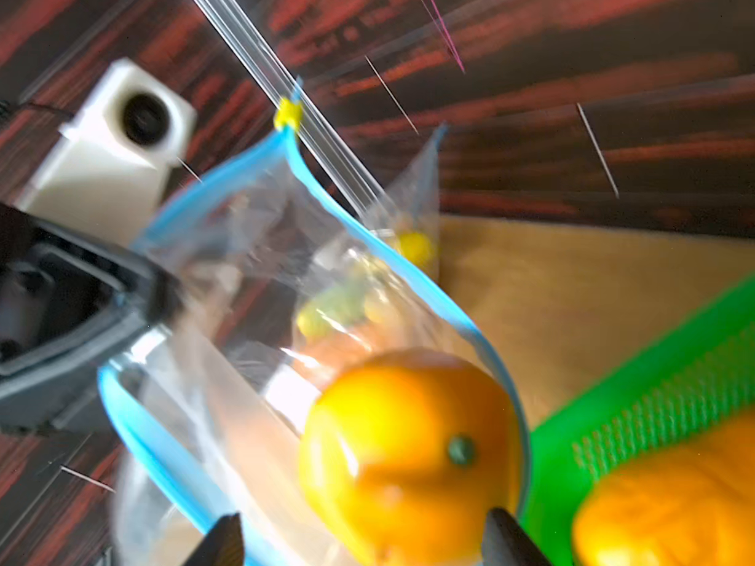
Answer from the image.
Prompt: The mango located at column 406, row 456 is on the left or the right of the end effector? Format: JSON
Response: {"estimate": "right"}

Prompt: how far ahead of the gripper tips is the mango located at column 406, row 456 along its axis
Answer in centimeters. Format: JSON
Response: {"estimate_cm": 2.1}

